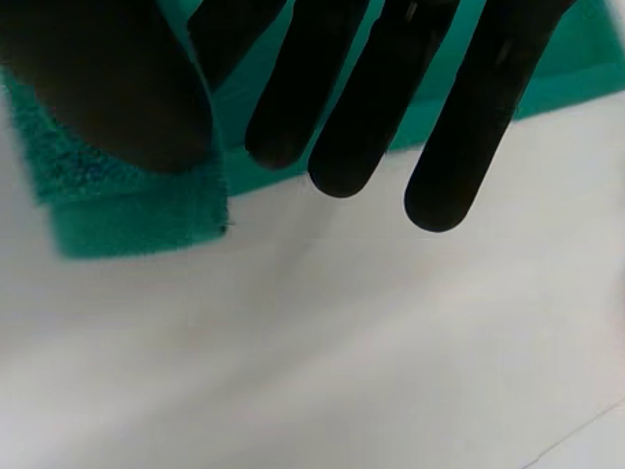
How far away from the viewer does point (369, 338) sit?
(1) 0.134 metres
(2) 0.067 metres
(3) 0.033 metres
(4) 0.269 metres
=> (4)
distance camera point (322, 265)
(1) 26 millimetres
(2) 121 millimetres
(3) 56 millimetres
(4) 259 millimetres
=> (4)
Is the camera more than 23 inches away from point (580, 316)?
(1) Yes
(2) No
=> (2)
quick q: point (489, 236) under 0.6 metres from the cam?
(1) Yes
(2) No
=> (1)
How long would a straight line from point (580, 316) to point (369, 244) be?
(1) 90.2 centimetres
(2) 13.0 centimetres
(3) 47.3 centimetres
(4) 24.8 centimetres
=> (2)
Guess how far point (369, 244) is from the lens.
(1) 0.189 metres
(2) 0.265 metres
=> (2)
